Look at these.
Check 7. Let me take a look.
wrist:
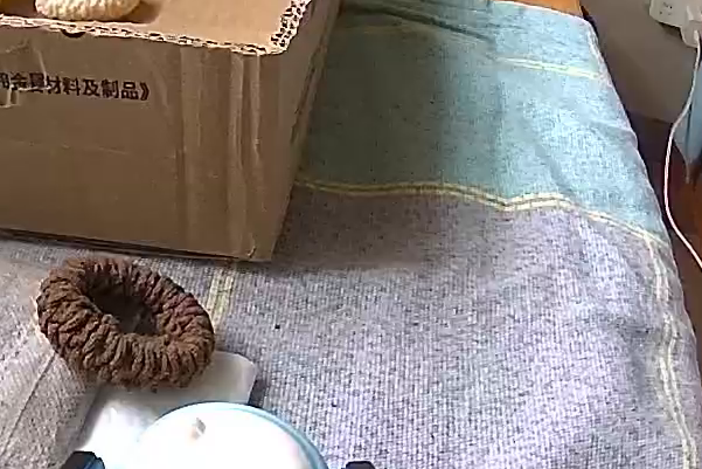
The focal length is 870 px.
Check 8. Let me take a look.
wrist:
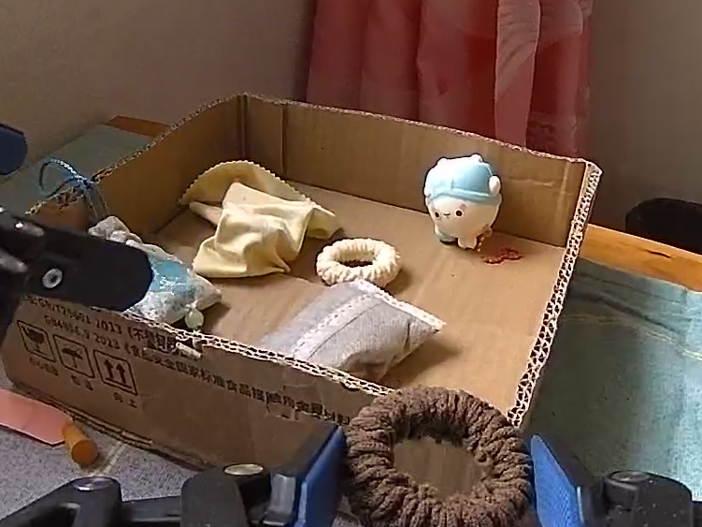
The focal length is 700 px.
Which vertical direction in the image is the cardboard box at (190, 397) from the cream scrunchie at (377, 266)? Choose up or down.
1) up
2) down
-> 2
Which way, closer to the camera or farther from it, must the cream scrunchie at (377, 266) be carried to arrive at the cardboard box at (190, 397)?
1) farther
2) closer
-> 2
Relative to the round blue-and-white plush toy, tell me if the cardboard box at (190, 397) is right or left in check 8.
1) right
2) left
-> 2
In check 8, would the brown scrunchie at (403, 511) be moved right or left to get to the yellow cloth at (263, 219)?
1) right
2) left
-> 2
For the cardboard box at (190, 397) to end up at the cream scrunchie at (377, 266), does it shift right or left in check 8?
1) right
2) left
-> 1
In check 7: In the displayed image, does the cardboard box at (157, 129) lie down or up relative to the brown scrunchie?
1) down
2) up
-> 2
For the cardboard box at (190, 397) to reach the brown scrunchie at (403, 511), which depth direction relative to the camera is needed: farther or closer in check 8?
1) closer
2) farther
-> 1
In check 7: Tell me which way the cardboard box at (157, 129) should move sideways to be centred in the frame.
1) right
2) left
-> 1
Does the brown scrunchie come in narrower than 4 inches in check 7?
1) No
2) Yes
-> 2
